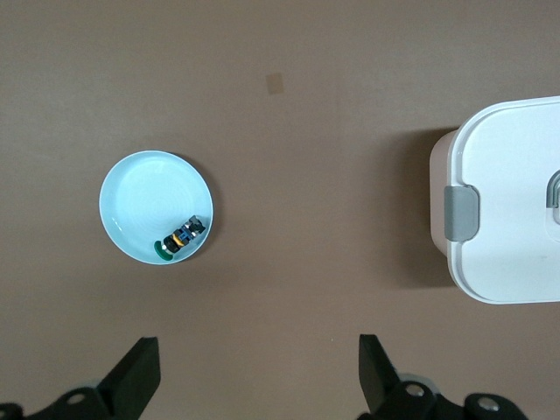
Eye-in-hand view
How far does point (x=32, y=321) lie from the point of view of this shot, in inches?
24 inches.
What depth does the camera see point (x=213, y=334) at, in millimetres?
592 millimetres.
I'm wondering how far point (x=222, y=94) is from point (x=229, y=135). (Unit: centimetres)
6 centimetres.
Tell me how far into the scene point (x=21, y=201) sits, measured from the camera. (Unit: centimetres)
57 centimetres.
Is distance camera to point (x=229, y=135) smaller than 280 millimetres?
No.
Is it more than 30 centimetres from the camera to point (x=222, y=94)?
Yes.
